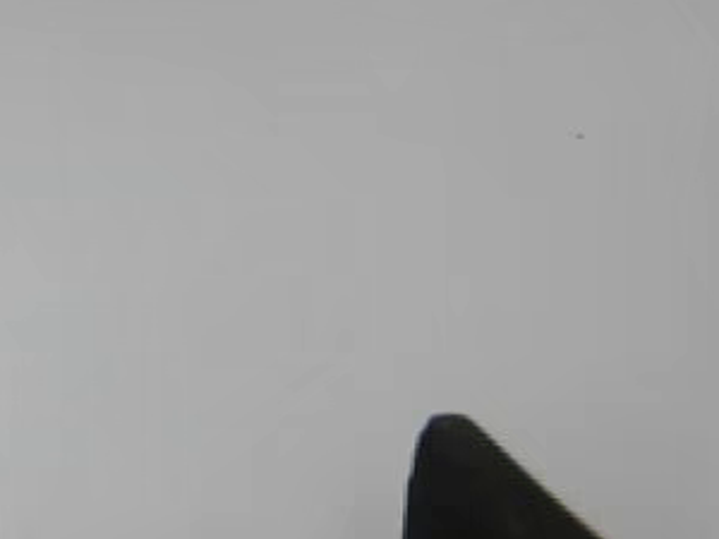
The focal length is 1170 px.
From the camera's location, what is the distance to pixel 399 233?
40.5 cm

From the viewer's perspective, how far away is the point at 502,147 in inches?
16.72

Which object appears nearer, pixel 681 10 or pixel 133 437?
pixel 133 437

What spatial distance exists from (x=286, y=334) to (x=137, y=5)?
0.454 feet

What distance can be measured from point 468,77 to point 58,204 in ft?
0.51

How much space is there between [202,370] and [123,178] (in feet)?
0.24

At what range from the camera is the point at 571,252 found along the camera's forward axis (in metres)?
0.41

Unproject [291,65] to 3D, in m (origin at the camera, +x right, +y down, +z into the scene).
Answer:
(-0.025, -0.074, 0.426)

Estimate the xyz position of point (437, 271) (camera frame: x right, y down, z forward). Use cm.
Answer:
(2.6, 0.1, 40.1)

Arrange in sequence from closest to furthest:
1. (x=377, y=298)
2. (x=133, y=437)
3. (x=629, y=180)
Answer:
(x=133, y=437)
(x=377, y=298)
(x=629, y=180)

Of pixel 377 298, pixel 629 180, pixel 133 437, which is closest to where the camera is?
pixel 133 437

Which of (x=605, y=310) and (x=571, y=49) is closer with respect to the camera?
(x=605, y=310)

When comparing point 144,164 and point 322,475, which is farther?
point 144,164

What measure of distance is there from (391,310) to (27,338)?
0.393 feet

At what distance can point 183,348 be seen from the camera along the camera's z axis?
0.38 metres

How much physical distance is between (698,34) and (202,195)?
0.642 feet

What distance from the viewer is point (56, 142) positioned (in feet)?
1.31

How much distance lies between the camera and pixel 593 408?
0.39 metres

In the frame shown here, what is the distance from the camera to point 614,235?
1.368ft

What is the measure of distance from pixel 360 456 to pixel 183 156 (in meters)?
0.12

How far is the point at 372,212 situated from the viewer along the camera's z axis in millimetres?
407

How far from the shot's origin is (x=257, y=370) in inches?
14.85

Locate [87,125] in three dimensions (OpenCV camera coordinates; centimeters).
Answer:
(-9.5, -5.0, 40.3)
